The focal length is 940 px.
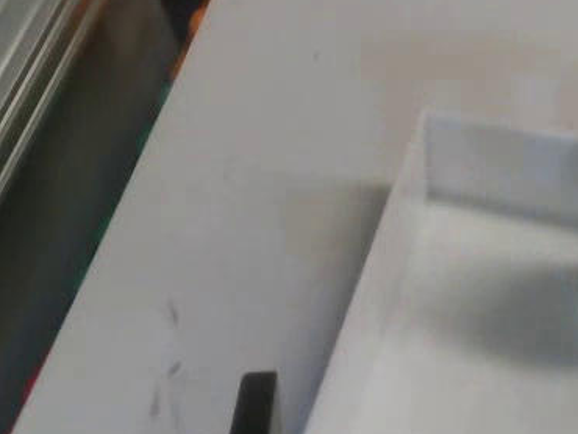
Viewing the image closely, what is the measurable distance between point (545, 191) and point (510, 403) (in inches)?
4.97

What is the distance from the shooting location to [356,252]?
554 mm

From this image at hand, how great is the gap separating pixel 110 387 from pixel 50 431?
39 millimetres

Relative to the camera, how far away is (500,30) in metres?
0.625

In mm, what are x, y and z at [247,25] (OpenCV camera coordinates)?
(-29, -134, 661)

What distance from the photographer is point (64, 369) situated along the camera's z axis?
54.1 cm

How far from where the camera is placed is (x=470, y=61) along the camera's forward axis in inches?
24.21

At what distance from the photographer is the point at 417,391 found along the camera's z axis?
50.2 cm

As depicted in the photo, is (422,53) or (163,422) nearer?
(163,422)

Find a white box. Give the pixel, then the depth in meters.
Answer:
[421, 370], 0.507 meters

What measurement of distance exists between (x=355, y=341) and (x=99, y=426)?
0.517 ft

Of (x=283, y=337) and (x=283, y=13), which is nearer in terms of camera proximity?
(x=283, y=337)

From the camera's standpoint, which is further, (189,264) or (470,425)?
(189,264)

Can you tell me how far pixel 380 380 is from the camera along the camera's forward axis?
0.508 meters

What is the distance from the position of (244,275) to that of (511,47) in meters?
0.233

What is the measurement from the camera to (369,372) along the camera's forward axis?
0.505 m

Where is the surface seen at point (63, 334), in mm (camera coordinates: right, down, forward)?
(-131, 69, 554)

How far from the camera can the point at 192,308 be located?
0.550 m
